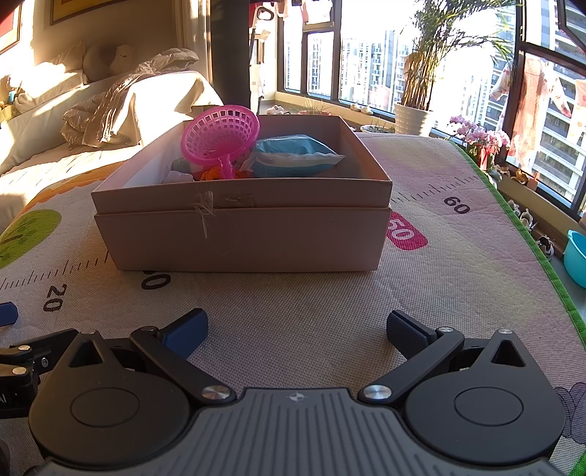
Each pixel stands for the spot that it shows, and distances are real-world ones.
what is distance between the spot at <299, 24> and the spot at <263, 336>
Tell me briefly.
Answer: Straight line: 384.5 centimetres.
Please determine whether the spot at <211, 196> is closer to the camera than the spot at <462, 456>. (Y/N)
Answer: N
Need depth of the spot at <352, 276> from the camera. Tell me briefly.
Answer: Looks like 18.4 centimetres.
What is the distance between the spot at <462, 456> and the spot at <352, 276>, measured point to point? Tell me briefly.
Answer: About 15.4 centimetres apart.
